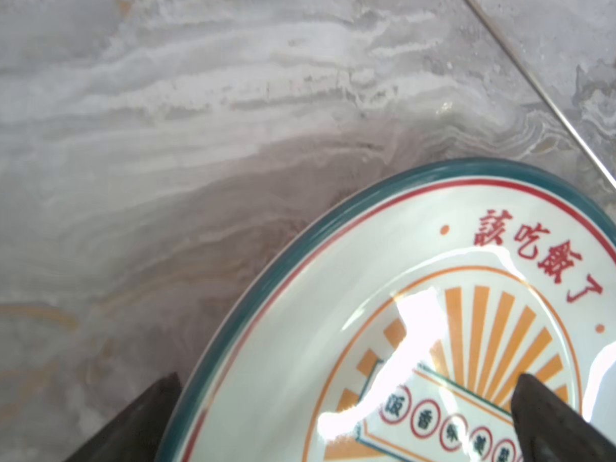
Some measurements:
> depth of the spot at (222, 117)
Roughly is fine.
about 11cm
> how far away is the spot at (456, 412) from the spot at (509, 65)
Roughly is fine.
about 14cm
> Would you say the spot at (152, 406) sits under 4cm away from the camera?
no
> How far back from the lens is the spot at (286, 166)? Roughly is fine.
about 12cm
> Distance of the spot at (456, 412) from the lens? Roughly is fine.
about 13cm
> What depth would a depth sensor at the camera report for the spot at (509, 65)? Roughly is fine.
about 13cm
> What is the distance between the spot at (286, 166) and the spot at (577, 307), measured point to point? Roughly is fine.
about 13cm
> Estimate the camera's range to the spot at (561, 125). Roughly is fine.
about 14cm
